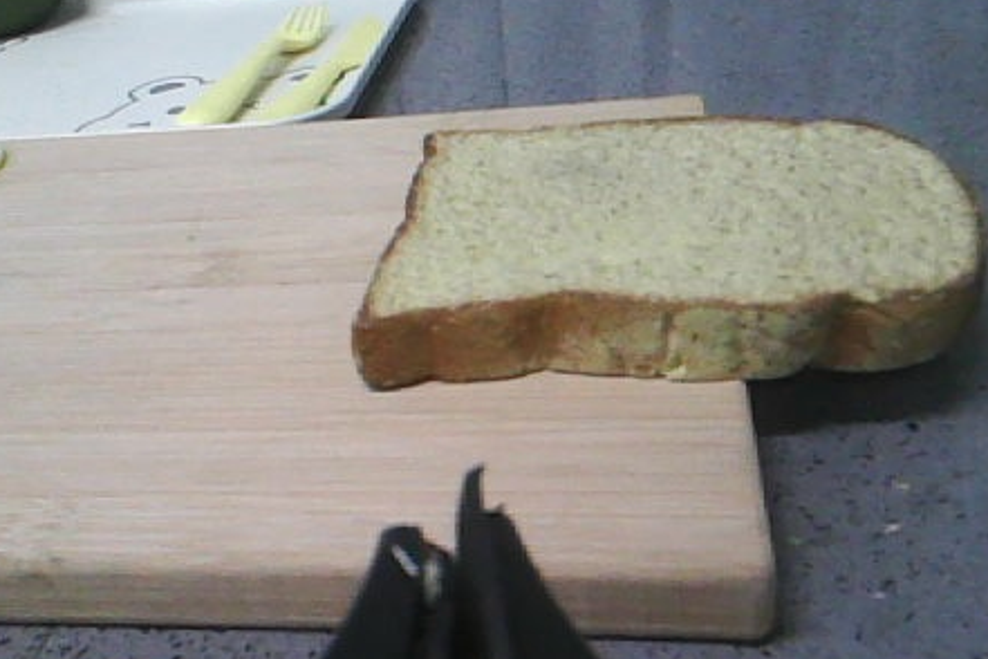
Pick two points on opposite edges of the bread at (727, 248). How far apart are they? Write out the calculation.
Actual size ~ 13.9 cm
Edges: (382, 256), (982, 243)
Size in the image = sqrt((982 - 382)**2 + (256 - 243)**2) = 600 px
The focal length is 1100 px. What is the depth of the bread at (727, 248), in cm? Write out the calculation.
Depth = focal length * actual size / size in the image = 1100 * 13.9 / 600 = 25.5 cm
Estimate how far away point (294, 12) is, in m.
0.582
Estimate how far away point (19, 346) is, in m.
0.292
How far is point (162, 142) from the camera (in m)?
0.417
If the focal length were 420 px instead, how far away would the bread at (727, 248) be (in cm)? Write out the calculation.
Depth = focal length * actual size / size in the image = 420 * 13.9 / 600 = 9.7 cm
